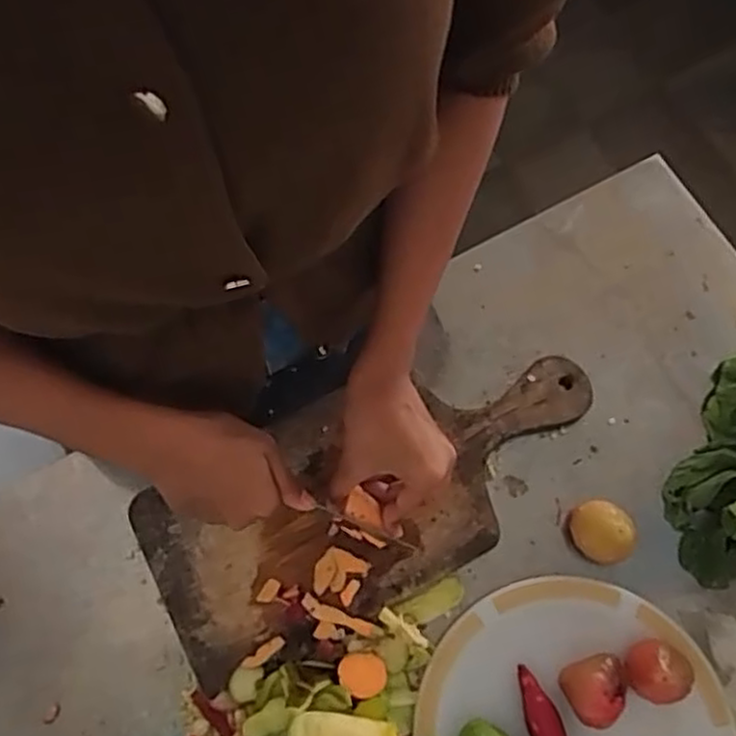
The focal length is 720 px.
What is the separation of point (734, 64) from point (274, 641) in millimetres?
1773

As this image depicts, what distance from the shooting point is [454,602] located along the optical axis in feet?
1.809

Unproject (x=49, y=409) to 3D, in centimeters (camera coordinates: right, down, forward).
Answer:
(-18.1, 2.4, 40.9)

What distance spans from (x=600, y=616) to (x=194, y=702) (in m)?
0.308

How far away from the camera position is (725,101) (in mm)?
1717

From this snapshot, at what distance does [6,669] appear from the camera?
0.545 m

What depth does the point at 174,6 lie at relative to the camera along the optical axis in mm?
210

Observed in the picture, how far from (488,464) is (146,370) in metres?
0.291

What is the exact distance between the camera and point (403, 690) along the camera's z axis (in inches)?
20.86

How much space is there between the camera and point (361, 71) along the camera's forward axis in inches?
9.40

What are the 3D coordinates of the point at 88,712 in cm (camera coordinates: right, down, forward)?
(-20.8, 25.6, 53.5)

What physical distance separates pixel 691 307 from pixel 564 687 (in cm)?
33.0

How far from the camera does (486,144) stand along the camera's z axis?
1.344 ft

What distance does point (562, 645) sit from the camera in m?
0.541

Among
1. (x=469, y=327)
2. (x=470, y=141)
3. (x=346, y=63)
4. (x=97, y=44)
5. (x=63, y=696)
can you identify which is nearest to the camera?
(x=97, y=44)

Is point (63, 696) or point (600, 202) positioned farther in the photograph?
point (600, 202)

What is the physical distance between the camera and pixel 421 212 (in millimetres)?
436

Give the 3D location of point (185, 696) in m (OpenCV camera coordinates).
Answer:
(-0.135, 0.243, 0.533)

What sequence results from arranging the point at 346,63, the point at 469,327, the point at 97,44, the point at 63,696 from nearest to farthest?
the point at 97,44 → the point at 346,63 → the point at 63,696 → the point at 469,327

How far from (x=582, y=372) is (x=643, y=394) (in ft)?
0.184

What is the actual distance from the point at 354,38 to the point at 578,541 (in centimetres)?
43.0

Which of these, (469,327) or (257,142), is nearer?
(257,142)
